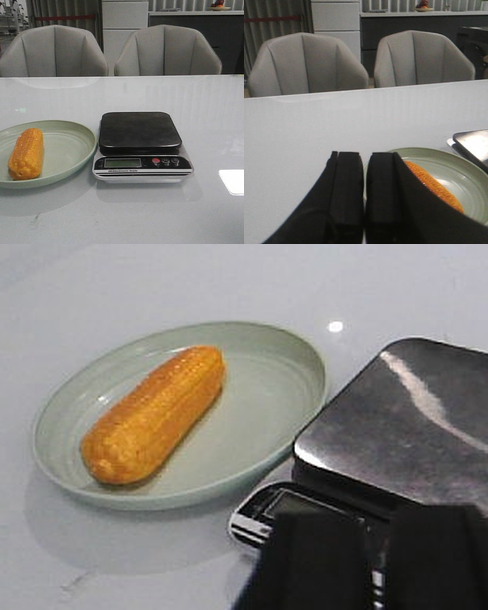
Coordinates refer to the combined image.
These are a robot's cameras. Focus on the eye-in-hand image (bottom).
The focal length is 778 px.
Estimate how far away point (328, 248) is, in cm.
76.5
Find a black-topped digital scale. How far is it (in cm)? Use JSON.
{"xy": [441, 425], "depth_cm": 45.3}
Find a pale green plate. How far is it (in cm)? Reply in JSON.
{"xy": [271, 406], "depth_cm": 54.1}
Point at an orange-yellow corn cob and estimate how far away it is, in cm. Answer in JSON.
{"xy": [154, 412], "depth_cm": 49.3}
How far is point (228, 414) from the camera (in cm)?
54.0
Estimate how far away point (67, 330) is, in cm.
68.2
